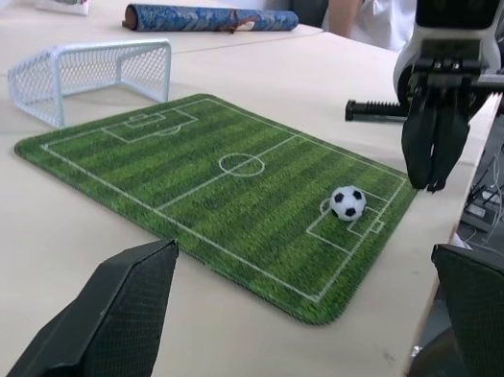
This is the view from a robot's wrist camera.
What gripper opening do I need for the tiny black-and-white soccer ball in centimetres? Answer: 2.3 cm
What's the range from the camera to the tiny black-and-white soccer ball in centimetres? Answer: 23.4 cm
